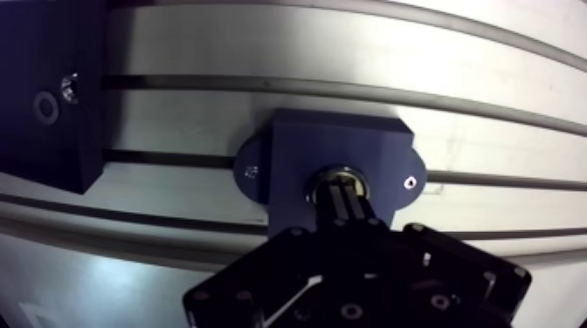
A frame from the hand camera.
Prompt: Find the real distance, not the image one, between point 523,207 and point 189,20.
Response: Estimated: 273 mm.

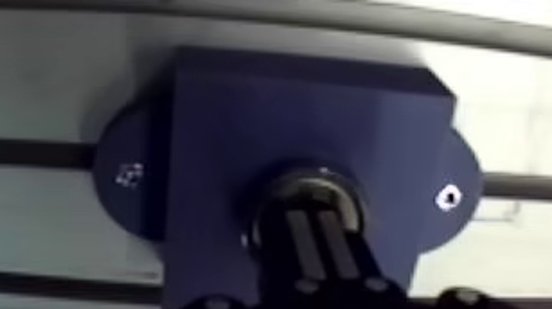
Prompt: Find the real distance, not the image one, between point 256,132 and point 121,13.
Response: Estimated: 51 mm.

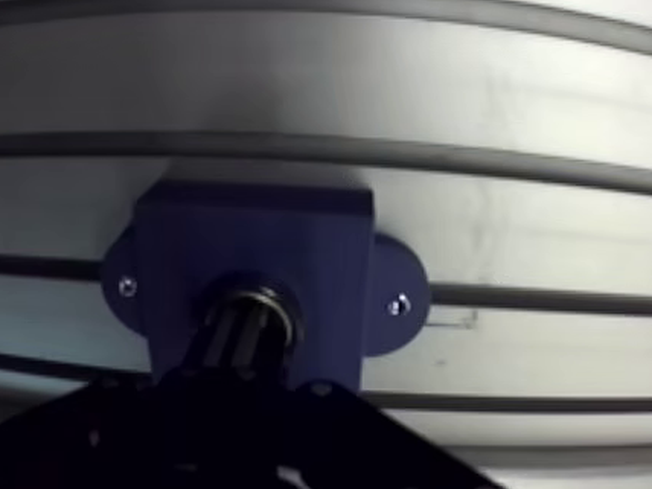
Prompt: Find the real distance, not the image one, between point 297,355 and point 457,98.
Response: Estimated: 99 mm.

